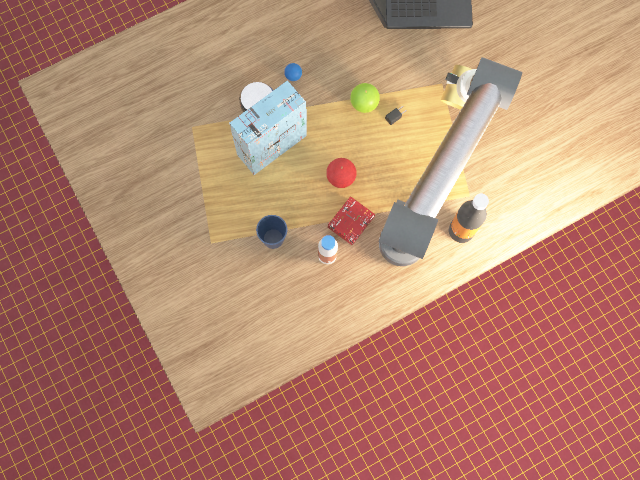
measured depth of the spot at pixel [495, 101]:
164 cm.
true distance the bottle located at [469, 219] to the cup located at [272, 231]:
45 cm.
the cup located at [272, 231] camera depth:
191 cm.
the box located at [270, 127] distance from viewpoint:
177 cm.
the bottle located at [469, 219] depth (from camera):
177 cm.
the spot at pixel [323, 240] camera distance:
179 cm.
